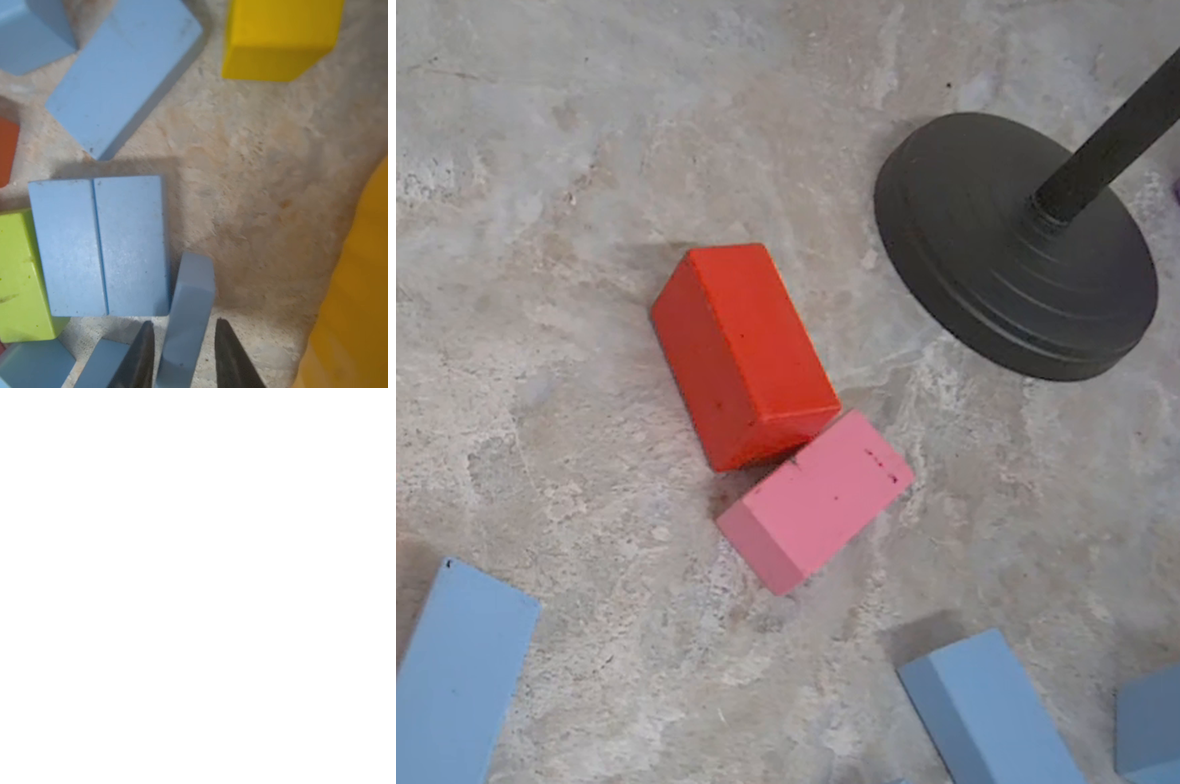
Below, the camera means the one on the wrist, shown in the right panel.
Along the camera's viewing axis, the lone blue brick at pixel x=447, y=715 is 189mm out.
Along the camera's viewing axis, the surface at x=1172, y=613 is 353mm out.
Along the camera's viewing axis, the surface at x=520, y=17 is 349mm out.
Along the camera's viewing axis, the surface at x=763, y=385 is 274mm out.
Along the camera's viewing axis, the surface at x=424, y=696 is 188mm out.
Along the camera's viewing axis, the surface at x=884, y=767 is 264mm out.
